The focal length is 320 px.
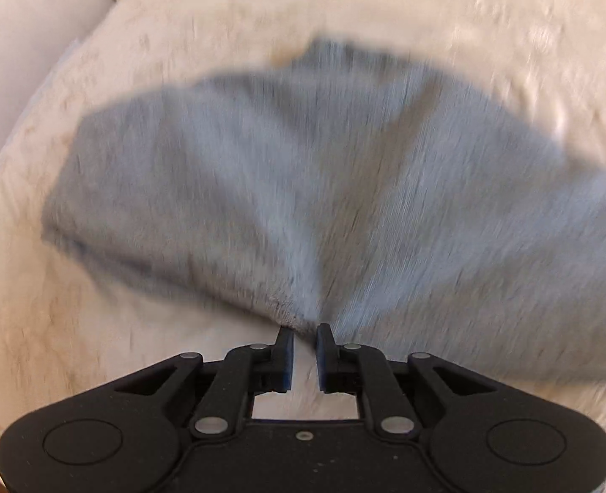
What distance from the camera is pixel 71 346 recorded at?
0.217m

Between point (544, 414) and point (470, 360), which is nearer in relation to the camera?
point (544, 414)

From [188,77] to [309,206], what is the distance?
0.810ft

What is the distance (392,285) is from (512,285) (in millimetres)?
88

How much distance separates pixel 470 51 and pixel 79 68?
0.608 m

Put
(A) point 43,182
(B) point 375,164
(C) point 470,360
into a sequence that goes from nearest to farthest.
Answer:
(C) point 470,360
(B) point 375,164
(A) point 43,182

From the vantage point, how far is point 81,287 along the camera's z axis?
0.234 m

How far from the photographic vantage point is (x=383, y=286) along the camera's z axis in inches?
6.65

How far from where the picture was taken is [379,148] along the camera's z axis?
7.78 inches

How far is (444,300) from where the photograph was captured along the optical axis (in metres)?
0.164

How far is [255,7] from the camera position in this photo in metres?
0.340

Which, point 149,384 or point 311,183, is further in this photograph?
point 311,183

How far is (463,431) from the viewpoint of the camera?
0.052 metres

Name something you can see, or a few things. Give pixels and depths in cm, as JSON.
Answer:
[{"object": "grey speckled pants", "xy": [303, 194], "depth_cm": 19.2}, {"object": "cream embroidered bedspread", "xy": [69, 320], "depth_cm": 22.6}]

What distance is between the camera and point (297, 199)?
19.0cm

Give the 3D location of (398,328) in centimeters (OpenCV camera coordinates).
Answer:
(5.2, 4.5, 16.4)

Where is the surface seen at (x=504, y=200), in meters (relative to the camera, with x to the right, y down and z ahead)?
(0.144, -0.035, 0.192)

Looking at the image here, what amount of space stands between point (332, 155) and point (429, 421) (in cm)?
16.9
